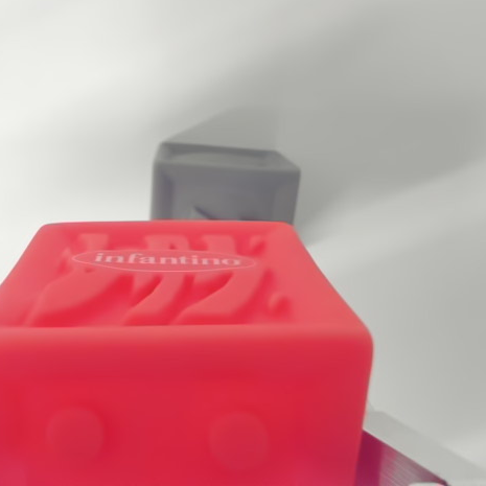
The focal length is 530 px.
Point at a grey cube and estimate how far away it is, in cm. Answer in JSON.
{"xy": [204, 182], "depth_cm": 19.3}
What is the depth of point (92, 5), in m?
0.222
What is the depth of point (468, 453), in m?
0.285
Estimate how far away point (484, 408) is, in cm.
27.7
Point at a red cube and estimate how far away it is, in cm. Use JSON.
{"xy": [145, 352], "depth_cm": 6.7}
